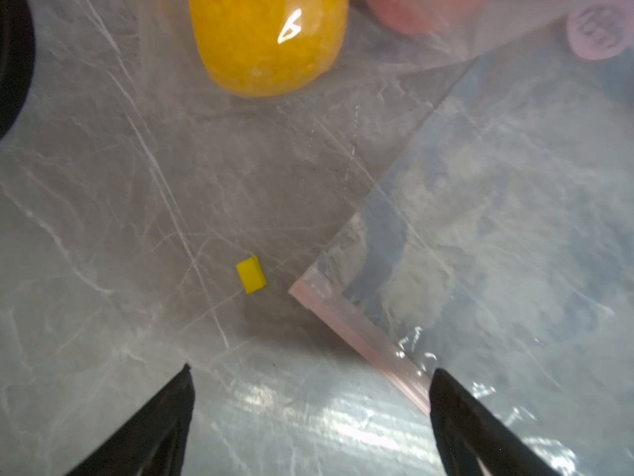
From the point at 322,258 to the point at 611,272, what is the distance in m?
0.123

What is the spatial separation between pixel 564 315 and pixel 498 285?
0.096 ft

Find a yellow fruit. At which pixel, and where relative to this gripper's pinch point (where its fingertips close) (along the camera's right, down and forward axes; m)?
[266,41], offset (-0.016, -0.111, -0.007)

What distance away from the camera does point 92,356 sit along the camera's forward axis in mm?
136

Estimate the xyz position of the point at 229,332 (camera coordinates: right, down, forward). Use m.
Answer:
(-0.042, 0.042, 0.129)

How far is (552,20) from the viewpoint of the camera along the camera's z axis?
0.114m

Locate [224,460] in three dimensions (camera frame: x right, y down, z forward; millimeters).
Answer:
(-44, 101, 130)

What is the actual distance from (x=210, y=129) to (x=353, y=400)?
13.8cm

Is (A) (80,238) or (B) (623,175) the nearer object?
(B) (623,175)

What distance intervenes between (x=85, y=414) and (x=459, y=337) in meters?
0.188

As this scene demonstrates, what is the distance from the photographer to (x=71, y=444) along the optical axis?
0.137 m

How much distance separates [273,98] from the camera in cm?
12.6

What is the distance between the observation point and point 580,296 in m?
0.116

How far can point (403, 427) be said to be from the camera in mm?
122

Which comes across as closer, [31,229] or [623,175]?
[623,175]

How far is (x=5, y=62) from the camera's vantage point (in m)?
0.129

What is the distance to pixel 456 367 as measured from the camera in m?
0.120
